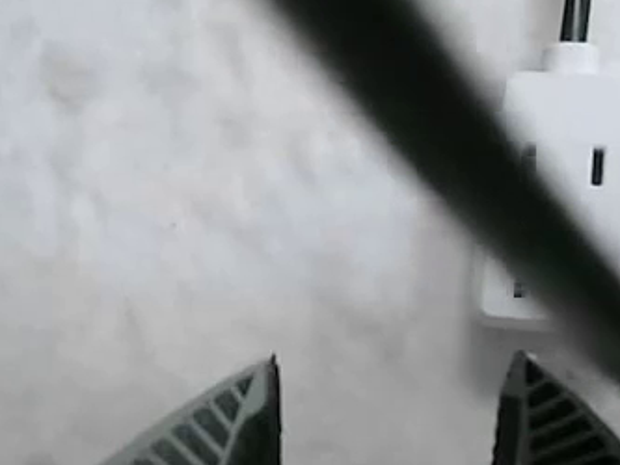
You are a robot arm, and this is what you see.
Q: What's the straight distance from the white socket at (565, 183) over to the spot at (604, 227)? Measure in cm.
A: ~1.2 cm
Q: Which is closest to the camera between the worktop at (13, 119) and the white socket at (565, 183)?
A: The white socket is the nearer one.
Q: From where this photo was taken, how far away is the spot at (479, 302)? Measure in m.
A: That's 0.175 m.
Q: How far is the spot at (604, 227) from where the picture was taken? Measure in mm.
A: Somewhere near 168 mm.
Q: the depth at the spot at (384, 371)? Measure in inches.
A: Roughly 7.1 in from the viewpoint.
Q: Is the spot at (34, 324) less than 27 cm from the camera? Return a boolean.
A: True
